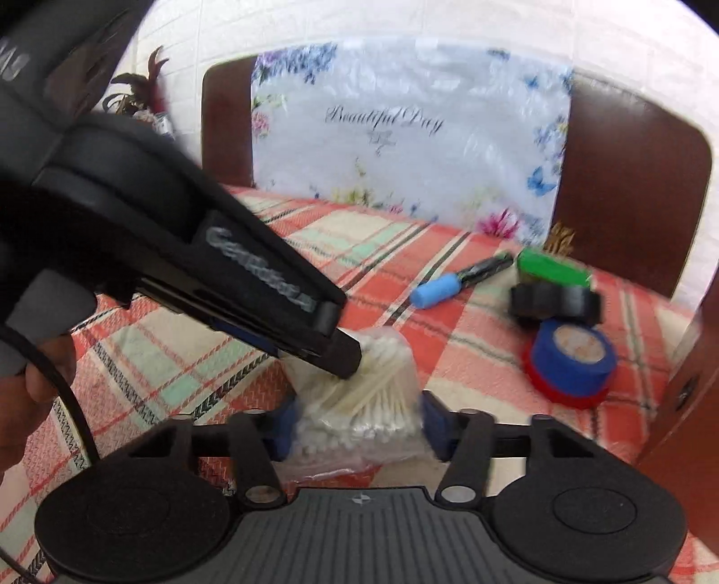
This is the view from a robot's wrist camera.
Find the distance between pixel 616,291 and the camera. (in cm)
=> About 28.2 cm from the camera.
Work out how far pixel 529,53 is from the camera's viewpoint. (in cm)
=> It's roughly 26.1 cm from the lens.
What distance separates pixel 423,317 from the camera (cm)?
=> Depth: 23.8 cm.
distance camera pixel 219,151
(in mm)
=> I'd estimate 556 mm.
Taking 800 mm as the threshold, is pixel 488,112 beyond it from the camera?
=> No.
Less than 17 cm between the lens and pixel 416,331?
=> No.
